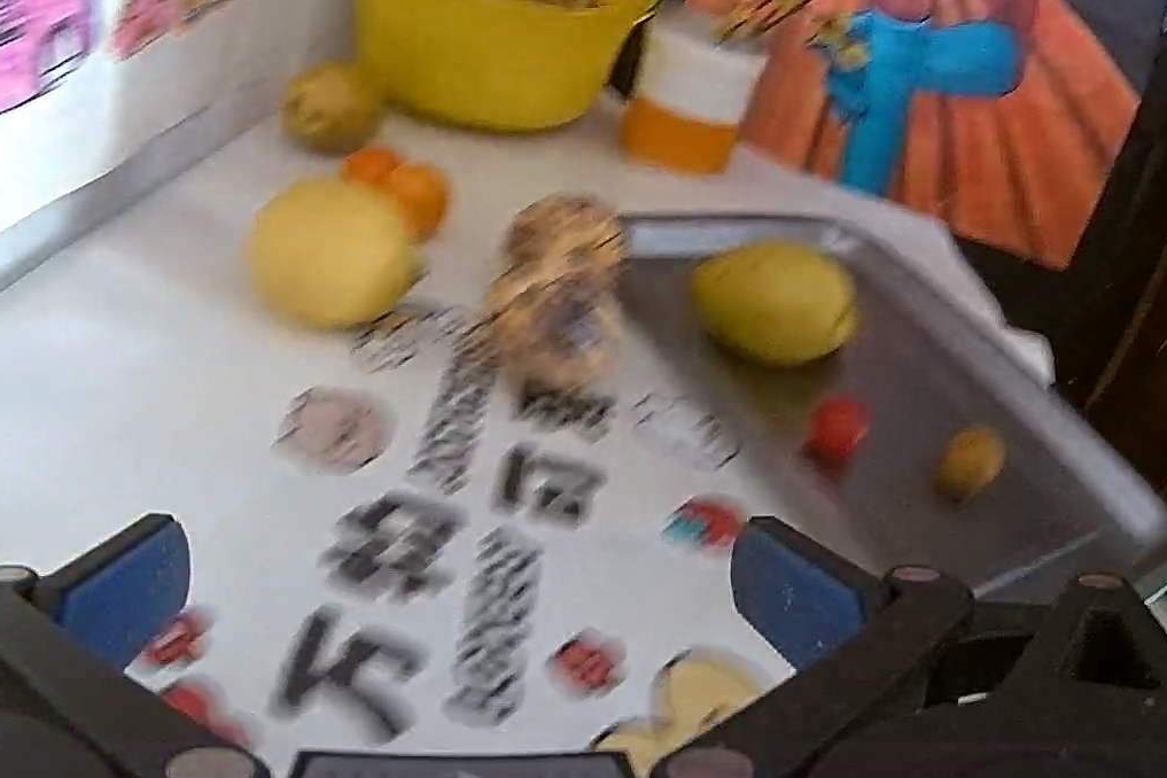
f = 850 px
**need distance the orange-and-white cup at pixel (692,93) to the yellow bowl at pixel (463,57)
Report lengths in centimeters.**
14.8 centimeters

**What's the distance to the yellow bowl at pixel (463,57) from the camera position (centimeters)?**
48.4 centimeters

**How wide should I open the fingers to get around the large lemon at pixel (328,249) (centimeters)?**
5.9 centimeters

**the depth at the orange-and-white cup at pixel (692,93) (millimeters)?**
511 millimeters

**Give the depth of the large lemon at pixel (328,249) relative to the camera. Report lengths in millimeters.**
293 millimeters

